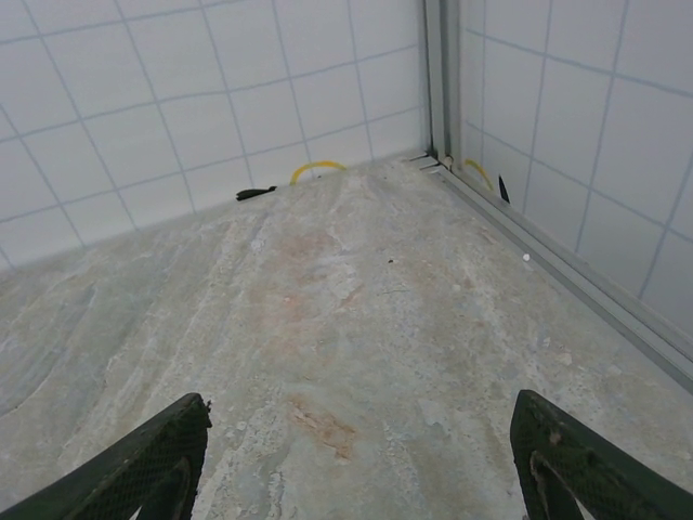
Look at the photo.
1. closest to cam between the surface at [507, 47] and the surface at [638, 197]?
surface at [638, 197]
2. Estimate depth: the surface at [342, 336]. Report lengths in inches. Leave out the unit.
11.4
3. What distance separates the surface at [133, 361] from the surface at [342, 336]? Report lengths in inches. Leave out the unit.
6.0
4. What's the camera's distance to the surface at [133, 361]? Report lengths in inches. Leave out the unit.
11.9
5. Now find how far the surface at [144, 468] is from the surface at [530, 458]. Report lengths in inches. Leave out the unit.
2.8
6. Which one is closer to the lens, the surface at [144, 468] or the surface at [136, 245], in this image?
surface at [144, 468]
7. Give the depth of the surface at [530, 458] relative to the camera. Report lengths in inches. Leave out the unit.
3.3
